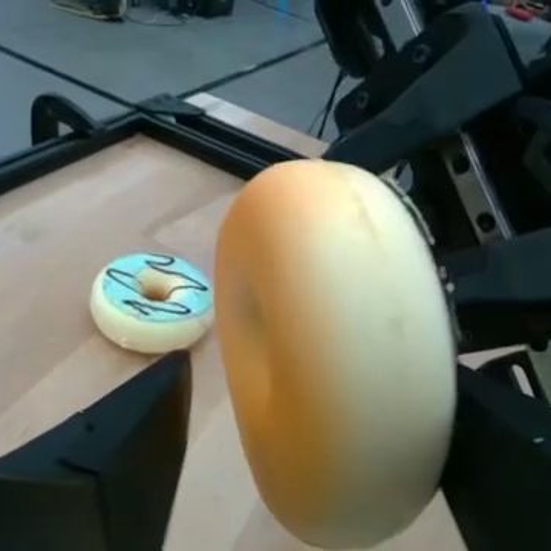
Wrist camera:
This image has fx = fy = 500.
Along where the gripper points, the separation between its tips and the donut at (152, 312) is 18.5 centimeters.
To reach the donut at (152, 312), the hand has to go left.
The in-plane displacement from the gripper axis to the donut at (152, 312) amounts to 7.3 centimeters to the left and 6.8 centimeters down.
